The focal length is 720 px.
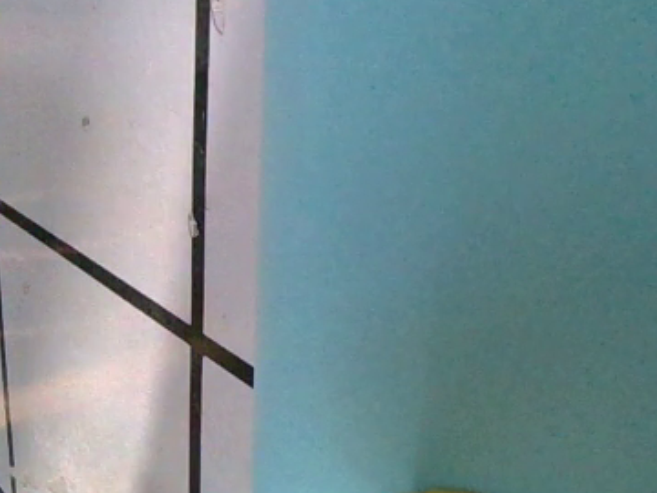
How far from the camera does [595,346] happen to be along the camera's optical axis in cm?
7.1

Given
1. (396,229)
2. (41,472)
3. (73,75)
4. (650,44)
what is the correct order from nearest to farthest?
(650,44)
(396,229)
(73,75)
(41,472)

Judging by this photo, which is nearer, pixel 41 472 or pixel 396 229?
pixel 396 229

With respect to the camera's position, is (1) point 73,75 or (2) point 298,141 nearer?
(2) point 298,141

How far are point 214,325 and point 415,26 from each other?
0.065m

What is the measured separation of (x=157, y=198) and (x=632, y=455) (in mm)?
94

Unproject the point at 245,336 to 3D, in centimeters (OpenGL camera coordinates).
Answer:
(-1.3, -1.5, -12.0)

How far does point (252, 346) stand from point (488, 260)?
0.051 metres

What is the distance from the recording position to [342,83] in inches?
3.70

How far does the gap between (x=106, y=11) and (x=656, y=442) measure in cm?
11.8

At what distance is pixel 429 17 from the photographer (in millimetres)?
82

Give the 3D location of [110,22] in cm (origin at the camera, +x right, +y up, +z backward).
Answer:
(-3.9, 4.1, -13.8)

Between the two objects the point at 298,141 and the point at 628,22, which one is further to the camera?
the point at 298,141

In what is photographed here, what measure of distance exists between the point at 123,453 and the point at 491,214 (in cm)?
11.8

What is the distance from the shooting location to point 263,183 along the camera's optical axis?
0.361 feet

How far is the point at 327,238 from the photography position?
10.1 cm

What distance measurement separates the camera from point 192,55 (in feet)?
0.390

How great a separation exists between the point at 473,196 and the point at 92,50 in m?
0.094

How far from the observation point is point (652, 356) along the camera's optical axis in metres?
0.067

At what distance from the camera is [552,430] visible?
0.077 metres

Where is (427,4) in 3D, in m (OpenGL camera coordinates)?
(0.011, 0.027, -0.081)

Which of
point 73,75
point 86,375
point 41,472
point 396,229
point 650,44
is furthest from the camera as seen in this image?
point 41,472

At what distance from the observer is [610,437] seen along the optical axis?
0.072m
